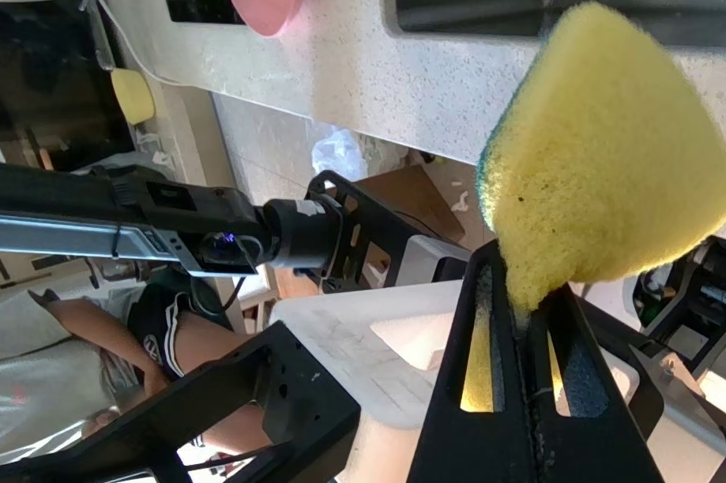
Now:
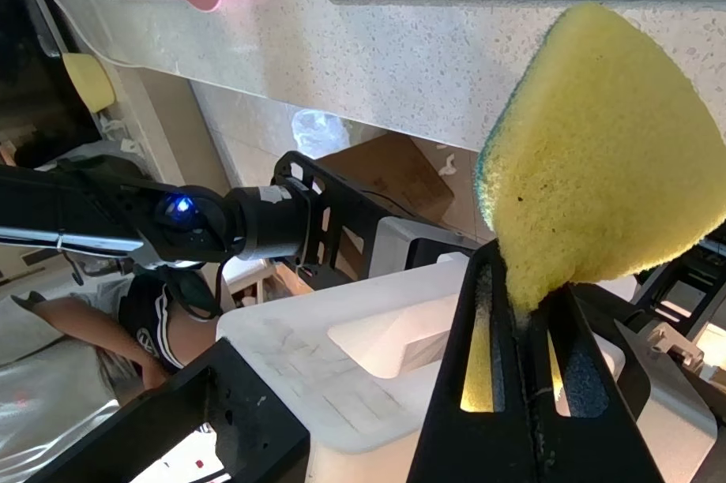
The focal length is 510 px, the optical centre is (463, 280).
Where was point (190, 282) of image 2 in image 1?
[204, 293]
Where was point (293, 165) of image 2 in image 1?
[327, 183]
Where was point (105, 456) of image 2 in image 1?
[161, 421]
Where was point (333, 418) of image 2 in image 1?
[381, 397]
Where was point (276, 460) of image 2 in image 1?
[328, 430]
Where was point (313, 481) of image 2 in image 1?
[358, 453]
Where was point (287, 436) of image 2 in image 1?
[339, 409]
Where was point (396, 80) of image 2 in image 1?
[443, 108]
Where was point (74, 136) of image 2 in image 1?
[108, 145]
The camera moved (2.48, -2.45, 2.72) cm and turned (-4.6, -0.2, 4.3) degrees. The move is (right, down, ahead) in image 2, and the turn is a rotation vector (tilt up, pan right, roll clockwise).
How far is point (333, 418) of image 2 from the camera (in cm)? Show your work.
Same point in image 1: (381, 397)
Lens distortion: small
Corrected for the turn = (381, 397) rotated by (4.6, 0.2, -4.3) degrees = (391, 360)
Shift in x = 391 − 333 = 58 px
Pixels from centre = 391 − 463 = -72 px
Depth = (focal length × move right − pixels from centre × move ahead) ÷ shift = (510 × 2.48 − (-72) × 2.72) ÷ 58 = (1264.8 − (-195.84)) ÷ 58 = 1460.64 ÷ 58 = 25.2 cm
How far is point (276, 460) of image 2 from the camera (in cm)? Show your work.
Same point in image 1: (328, 430)
Lens distortion: small
Corrected for the turn = (328, 430) rotated by (4.6, 0.2, -4.3) degrees = (343, 396)
Shift in x = 343 − 276 = 67 px
Pixels from centre = 343 − 463 = -120 px
Depth = (focal length × move right − pixels from centre × move ahead) ÷ shift = (510 × 2.48 − (-120) × 2.72) ÷ 67 = (1264.8 − (-326.4)) ÷ 67 = 1591.2 ÷ 67 = 23.7 cm
